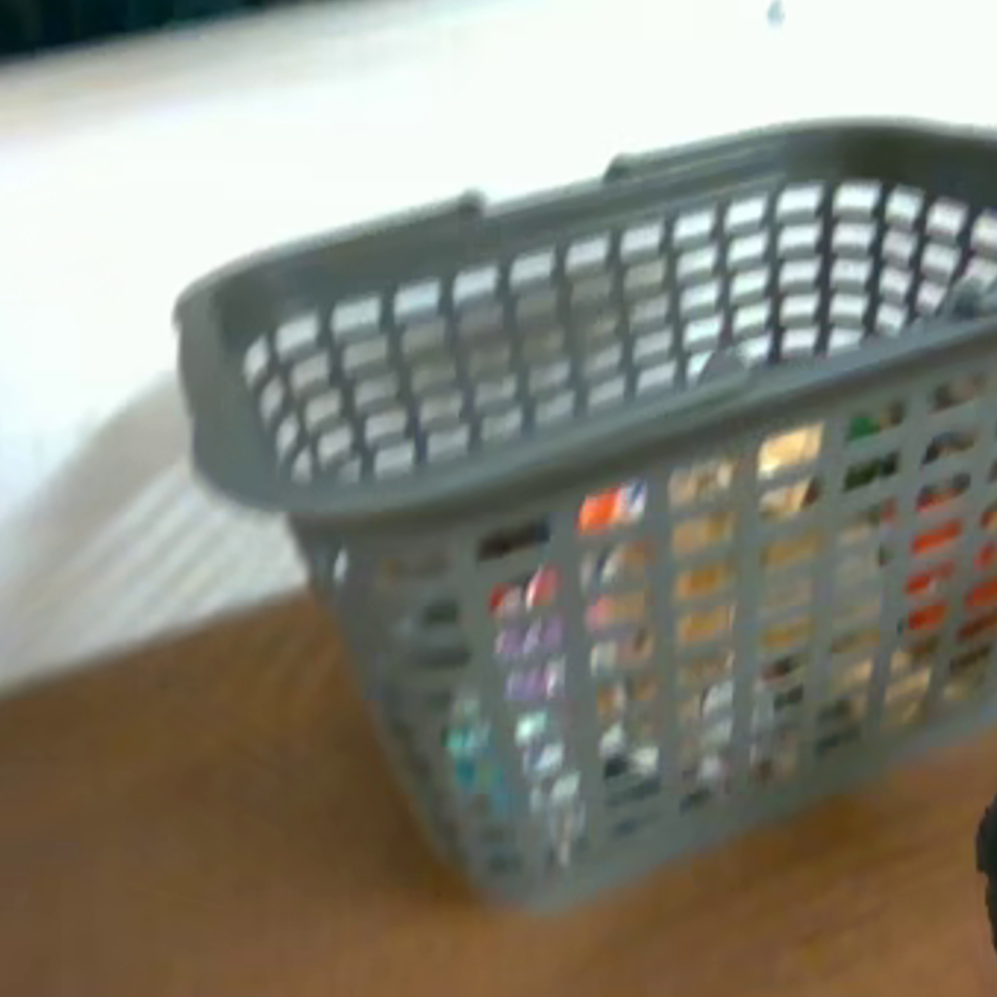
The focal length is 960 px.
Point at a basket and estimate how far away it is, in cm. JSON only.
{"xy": [674, 422], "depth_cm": 30.2}
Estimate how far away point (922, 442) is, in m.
0.367
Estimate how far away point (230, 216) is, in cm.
60.9
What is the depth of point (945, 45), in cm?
74.4
